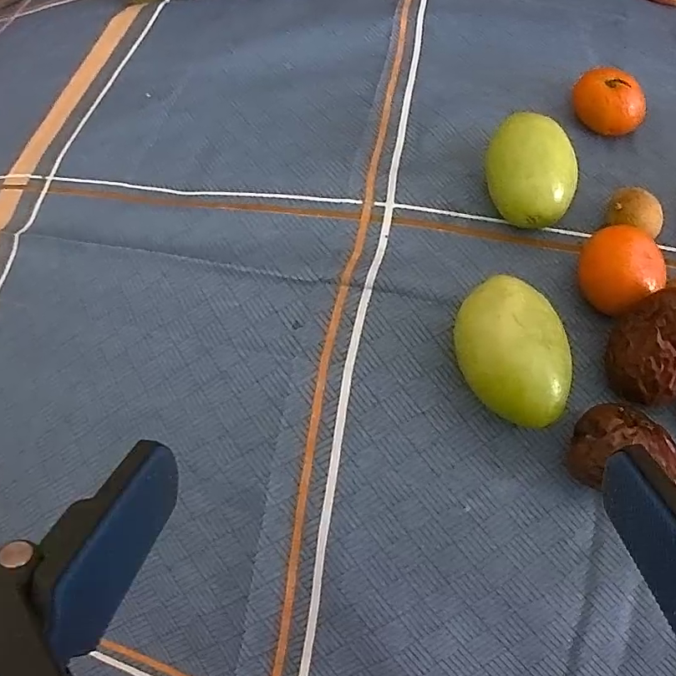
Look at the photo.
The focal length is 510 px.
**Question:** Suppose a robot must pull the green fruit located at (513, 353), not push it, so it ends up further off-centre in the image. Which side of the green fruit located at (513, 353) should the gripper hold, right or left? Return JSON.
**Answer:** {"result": "right"}

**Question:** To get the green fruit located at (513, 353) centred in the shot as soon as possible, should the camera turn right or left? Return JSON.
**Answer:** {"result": "right"}

